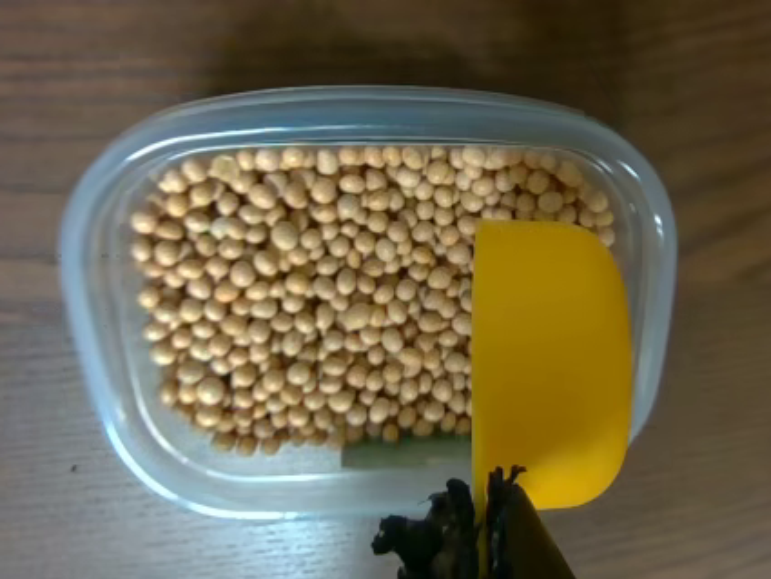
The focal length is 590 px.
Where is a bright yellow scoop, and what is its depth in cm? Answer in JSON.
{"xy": [550, 309], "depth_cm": 11.7}
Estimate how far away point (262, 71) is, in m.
0.197
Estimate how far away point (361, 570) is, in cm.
28.2
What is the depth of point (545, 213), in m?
0.176
